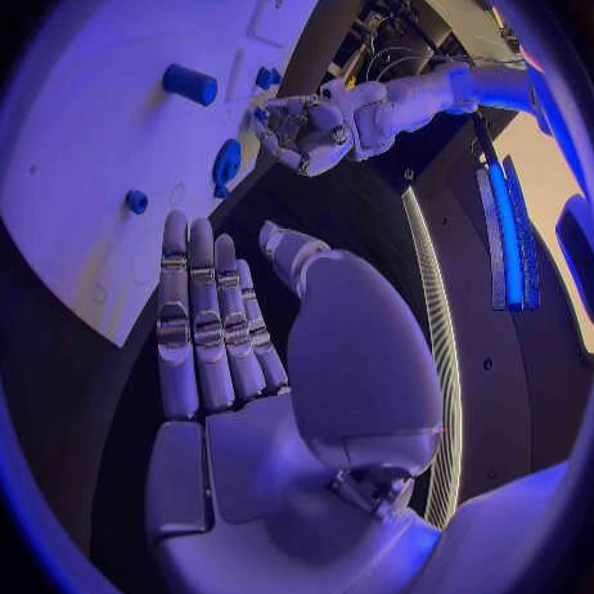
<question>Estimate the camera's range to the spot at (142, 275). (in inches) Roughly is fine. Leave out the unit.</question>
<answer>6</answer>
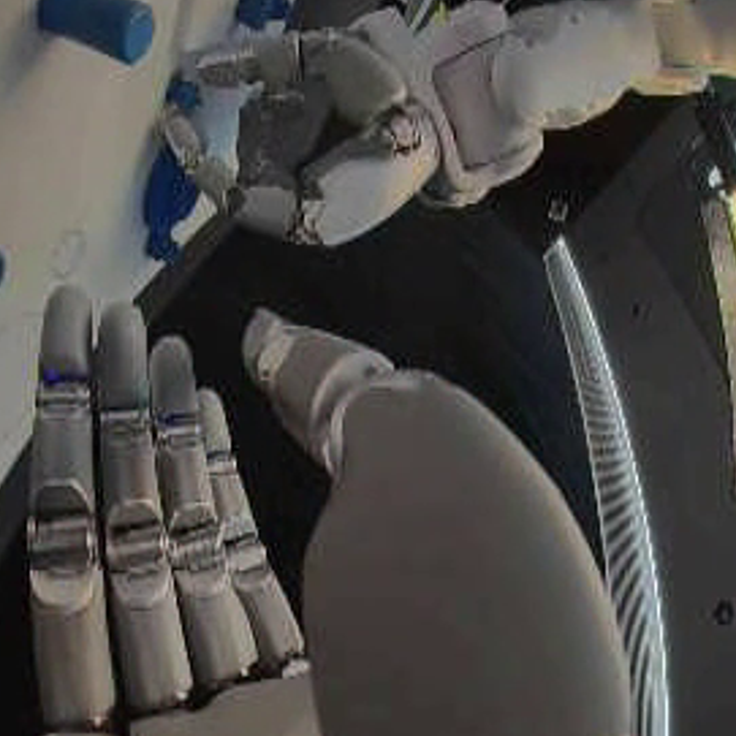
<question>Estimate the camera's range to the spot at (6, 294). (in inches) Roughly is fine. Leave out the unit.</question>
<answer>5</answer>
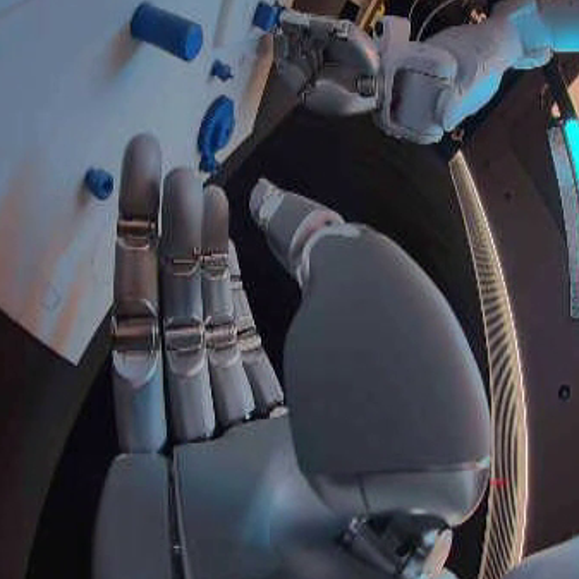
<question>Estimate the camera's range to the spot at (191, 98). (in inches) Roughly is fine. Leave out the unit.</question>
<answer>7</answer>
